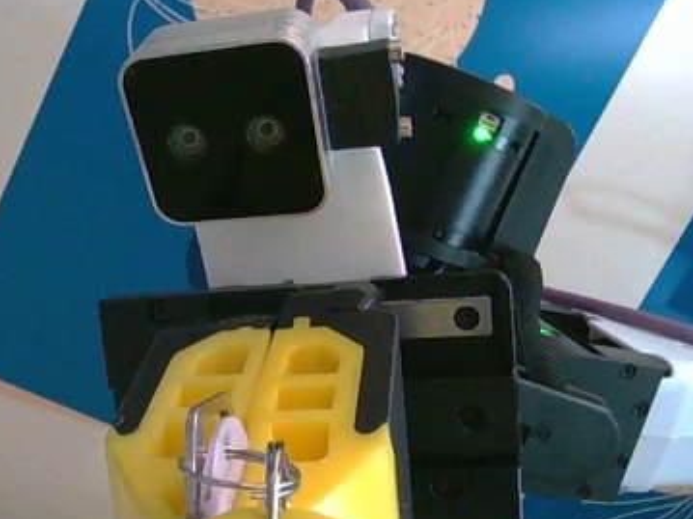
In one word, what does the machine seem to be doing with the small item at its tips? Gripping
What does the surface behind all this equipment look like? It has large patches of blue, white and beige.
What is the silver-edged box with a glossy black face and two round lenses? A camera
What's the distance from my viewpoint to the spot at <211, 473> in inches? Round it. 4 inches from the camera.
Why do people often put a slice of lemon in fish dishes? The lemon's acidity brightens the flavor and cuts the fishy taste.
